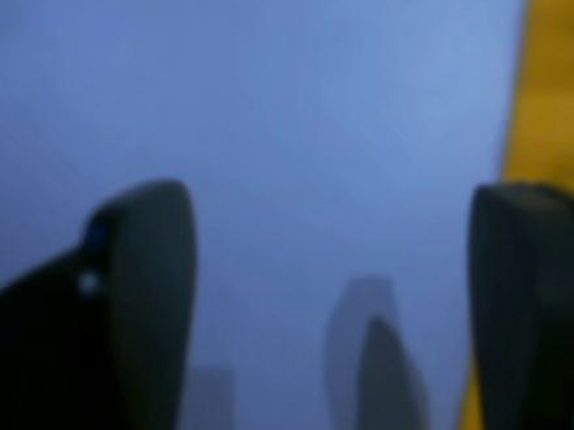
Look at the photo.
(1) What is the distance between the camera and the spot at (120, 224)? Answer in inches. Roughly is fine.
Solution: 4 in
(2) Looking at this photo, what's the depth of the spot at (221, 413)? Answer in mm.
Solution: 203 mm
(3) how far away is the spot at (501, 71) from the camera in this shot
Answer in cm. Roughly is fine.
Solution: 18 cm
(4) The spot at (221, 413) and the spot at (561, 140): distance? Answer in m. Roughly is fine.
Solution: 0.12 m
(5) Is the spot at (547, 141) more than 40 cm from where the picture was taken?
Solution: no
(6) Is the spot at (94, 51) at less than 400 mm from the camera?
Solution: yes
